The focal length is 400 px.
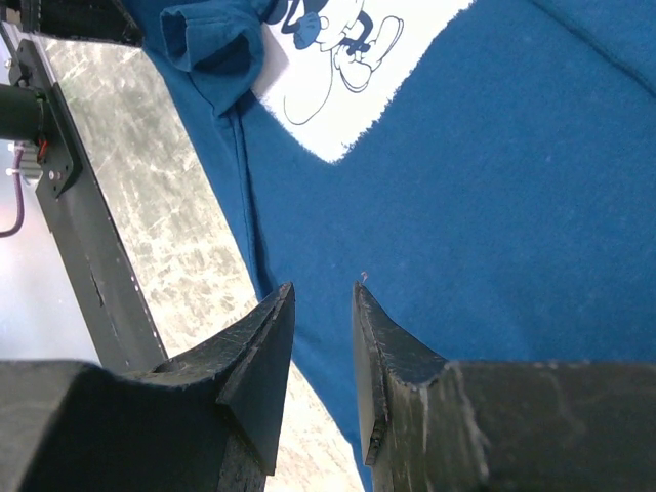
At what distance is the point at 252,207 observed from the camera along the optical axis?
309 mm

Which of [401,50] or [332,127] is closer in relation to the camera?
[401,50]

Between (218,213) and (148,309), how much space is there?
0.492ft

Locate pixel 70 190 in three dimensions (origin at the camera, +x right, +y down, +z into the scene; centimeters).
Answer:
(-31.5, -6.4, 47.2)

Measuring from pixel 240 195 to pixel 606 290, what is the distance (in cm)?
24.2

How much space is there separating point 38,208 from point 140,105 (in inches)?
10.15

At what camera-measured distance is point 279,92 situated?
0.941ft

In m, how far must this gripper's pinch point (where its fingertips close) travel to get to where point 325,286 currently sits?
0.129

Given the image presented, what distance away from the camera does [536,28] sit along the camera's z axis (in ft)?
0.635

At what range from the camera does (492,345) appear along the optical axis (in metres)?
0.218

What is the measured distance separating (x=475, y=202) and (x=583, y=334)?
3.31 inches

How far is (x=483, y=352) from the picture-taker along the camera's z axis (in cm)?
22.1

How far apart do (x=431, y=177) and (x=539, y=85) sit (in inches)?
2.75

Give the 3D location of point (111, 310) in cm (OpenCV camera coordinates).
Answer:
(-24.7, 7.3, 44.0)

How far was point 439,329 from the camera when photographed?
0.235m

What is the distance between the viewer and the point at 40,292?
53.7 centimetres

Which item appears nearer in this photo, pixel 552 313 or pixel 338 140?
pixel 552 313

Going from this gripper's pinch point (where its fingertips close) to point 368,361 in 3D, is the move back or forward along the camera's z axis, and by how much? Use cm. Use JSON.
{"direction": "back", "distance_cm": 6.9}

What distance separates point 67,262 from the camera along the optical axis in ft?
1.599

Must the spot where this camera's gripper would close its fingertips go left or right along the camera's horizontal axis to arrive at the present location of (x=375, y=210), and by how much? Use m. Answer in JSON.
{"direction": "right", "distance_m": 0.030}

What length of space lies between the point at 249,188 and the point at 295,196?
0.147ft

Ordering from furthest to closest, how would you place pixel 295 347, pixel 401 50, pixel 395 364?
pixel 295 347 → pixel 401 50 → pixel 395 364

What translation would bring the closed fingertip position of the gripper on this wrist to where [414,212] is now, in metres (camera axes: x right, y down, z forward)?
(0.052, -0.037, 0.089)

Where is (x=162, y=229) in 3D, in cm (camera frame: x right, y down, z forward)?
(-16.5, -1.4, 38.2)

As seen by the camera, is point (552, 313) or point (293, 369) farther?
point (293, 369)

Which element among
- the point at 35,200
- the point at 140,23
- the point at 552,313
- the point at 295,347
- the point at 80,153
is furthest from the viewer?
the point at 35,200

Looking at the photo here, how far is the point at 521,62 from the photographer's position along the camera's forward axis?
0.199 m
